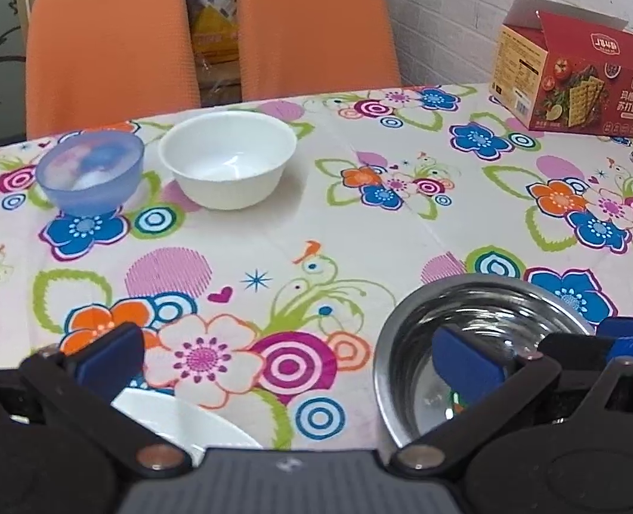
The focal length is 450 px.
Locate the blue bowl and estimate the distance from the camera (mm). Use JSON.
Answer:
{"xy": [92, 172], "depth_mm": 364}

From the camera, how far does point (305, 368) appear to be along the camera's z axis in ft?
0.842

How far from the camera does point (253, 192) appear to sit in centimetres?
34.2

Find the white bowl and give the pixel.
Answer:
[229, 166]

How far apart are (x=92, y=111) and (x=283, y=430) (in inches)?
31.20

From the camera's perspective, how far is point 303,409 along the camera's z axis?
0.777 ft

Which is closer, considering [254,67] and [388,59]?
[254,67]

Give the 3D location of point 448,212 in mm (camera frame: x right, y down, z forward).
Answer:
(115, -37, 373)

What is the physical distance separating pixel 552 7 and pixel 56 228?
635 mm

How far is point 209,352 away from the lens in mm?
260

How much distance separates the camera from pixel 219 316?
0.921 ft

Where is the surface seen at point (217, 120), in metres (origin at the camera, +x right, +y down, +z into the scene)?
(-0.090, -0.124, 0.384)

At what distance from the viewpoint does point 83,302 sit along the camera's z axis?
0.276 m

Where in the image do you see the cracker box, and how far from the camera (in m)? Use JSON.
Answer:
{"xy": [578, 77], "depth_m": 0.454}

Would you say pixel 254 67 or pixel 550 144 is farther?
pixel 254 67

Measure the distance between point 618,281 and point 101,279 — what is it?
41.4cm

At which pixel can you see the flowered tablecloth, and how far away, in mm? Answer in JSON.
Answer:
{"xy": [339, 211], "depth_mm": 365}

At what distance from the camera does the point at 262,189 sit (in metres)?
0.345

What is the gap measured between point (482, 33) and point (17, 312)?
95.8 cm

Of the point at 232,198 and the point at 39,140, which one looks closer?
the point at 232,198

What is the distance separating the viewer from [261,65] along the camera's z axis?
0.858m
